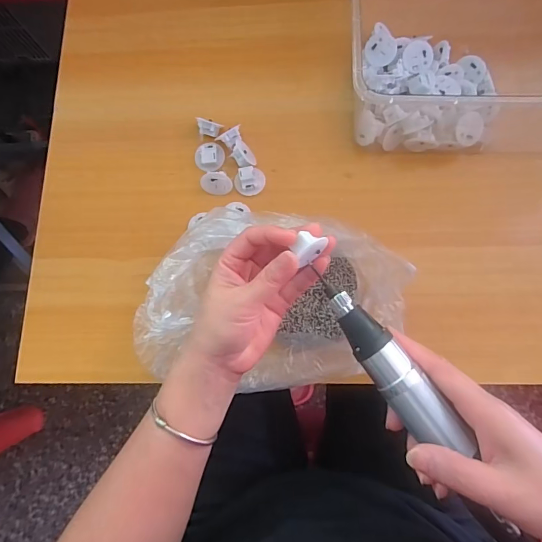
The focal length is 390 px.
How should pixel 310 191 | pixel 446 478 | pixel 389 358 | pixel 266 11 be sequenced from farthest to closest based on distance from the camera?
pixel 266 11 → pixel 310 191 → pixel 389 358 → pixel 446 478

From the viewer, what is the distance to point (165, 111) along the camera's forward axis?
1.429 feet

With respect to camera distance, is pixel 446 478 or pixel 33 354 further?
pixel 33 354

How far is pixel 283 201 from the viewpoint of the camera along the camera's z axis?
0.411 metres

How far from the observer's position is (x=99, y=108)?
1.424ft

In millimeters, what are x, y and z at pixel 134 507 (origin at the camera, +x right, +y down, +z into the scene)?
(-98, 164, 305)

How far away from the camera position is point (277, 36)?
0.451 metres

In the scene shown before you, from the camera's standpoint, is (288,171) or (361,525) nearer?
(361,525)

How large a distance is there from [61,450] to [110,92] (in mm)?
829

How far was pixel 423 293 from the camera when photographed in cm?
40.0

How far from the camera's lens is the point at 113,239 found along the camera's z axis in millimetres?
415

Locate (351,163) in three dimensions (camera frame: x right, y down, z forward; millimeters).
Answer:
(88, -121, 420)

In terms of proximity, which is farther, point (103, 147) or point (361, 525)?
point (103, 147)

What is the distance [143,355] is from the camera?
373mm

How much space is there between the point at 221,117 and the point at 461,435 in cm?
37.3

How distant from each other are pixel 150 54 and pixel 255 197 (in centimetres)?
23.3

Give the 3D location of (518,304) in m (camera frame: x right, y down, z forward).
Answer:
(0.244, 0.029, 0.398)

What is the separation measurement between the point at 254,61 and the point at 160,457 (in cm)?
42.0

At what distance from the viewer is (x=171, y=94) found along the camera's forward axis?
1.444ft

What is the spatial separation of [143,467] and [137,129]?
0.335m

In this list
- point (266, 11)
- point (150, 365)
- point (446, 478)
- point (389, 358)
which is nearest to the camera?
point (446, 478)

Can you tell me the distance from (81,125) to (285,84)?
9.52 inches

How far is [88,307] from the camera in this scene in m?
0.409
